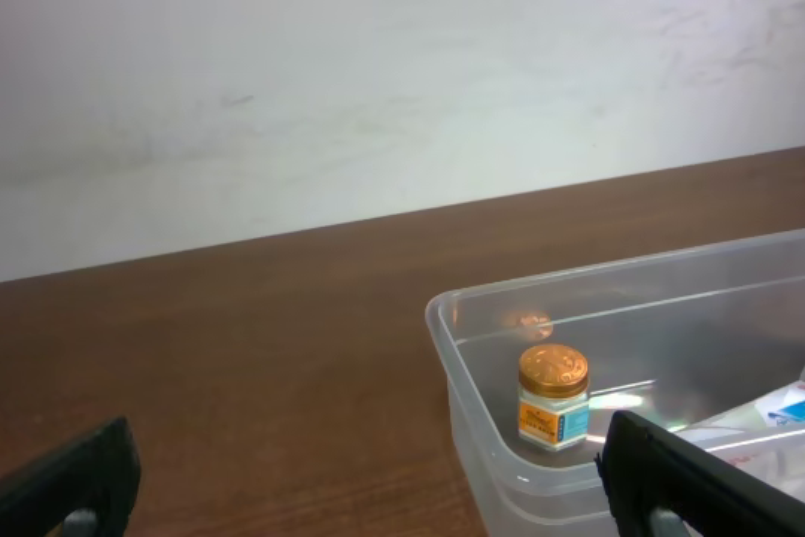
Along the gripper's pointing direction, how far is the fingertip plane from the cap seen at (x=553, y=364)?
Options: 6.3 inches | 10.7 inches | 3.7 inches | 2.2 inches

6.3 inches

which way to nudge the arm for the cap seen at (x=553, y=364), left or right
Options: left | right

right

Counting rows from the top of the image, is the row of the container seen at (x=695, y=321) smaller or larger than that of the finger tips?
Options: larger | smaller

smaller

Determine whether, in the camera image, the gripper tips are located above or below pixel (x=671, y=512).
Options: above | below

above

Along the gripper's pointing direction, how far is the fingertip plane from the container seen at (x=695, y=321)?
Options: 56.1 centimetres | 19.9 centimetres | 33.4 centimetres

19.9 centimetres

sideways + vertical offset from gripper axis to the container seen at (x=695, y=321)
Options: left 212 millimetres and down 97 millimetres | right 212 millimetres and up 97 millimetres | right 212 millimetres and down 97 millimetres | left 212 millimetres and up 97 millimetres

right 212 millimetres and down 97 millimetres

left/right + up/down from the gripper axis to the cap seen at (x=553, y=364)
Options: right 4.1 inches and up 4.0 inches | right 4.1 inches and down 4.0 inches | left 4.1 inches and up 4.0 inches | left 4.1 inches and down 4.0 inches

right 4.1 inches and down 4.0 inches

